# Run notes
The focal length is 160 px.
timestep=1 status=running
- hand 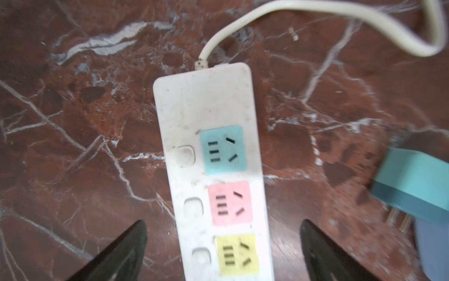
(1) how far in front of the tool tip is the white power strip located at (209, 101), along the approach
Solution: 6.1 cm
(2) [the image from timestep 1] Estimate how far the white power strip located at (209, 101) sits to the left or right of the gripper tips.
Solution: left 1.0 cm
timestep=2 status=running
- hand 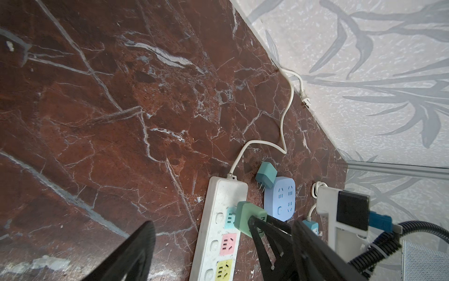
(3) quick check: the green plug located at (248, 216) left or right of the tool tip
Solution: right
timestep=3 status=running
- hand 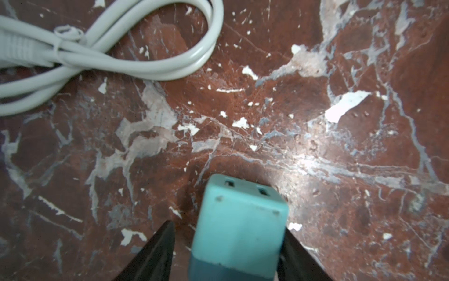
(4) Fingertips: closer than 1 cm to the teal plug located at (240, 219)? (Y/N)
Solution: N
